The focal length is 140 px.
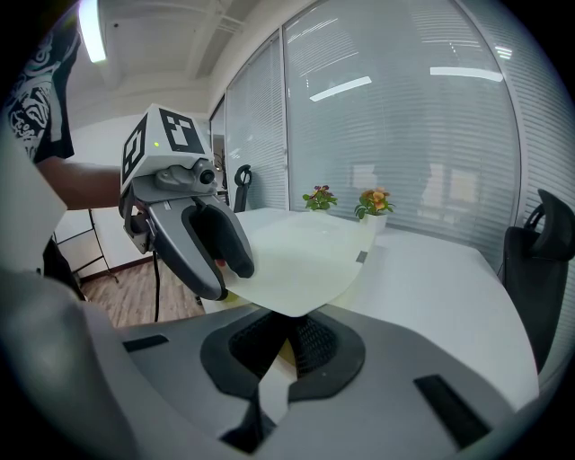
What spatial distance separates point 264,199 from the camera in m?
1.06

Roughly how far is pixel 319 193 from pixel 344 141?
30.0 cm

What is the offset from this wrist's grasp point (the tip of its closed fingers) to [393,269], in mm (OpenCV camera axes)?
(212, 27, 115)

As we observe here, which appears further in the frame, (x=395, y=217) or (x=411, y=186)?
(x=395, y=217)

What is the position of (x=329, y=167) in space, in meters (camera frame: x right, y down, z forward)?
(0.194, -0.299, 0.610)

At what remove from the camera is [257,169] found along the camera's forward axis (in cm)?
104.3

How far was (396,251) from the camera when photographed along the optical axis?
11.35 inches

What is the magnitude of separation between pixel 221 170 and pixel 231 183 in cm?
102.0

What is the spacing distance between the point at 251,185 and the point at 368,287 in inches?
46.82

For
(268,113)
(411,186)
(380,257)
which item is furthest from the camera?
(268,113)

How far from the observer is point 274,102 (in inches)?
28.79

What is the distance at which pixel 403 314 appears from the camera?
0.13m

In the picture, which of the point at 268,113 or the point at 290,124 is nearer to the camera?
the point at 290,124

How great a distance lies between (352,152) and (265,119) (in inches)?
28.98

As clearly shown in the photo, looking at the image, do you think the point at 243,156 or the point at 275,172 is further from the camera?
the point at 243,156

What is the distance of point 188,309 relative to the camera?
953 millimetres

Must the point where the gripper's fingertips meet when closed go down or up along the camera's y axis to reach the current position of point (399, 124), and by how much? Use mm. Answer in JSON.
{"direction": "up", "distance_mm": 438}

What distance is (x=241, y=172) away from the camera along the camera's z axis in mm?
935

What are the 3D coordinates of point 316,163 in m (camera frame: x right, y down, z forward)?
(0.142, -0.338, 0.655)

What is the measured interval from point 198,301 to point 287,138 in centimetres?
147.2

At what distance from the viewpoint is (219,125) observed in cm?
172.0

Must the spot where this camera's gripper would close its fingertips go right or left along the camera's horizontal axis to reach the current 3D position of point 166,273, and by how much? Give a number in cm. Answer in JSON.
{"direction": "left", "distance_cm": 169.5}

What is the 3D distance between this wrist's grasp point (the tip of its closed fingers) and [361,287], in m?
0.15

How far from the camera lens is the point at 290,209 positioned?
2.868 feet

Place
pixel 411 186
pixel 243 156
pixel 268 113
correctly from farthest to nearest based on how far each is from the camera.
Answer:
1. pixel 243 156
2. pixel 268 113
3. pixel 411 186

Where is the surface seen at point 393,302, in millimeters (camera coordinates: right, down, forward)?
(149, 105, 153)

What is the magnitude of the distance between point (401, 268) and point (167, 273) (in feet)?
7.70
